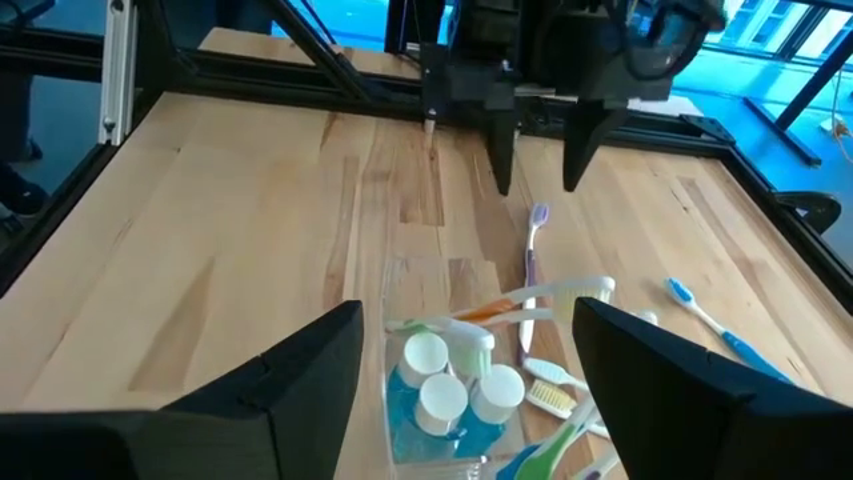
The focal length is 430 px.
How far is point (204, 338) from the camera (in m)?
0.296
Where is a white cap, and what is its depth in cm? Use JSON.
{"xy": [443, 399], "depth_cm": 19.7}
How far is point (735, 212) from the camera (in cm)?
51.4
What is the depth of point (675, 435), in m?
0.070
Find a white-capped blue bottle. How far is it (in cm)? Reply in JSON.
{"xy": [499, 391], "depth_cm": 20.4}
